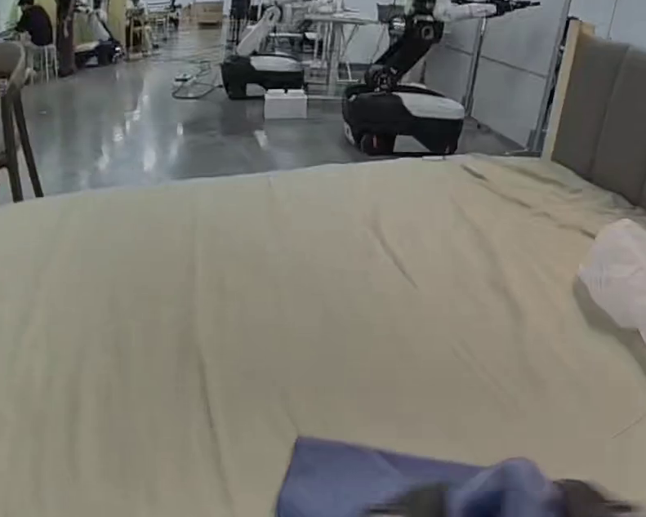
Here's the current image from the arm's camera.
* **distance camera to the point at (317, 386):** 43.2 cm
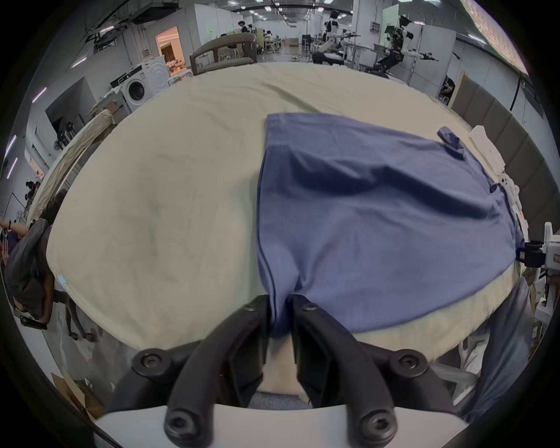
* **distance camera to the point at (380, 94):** 36.9 cm
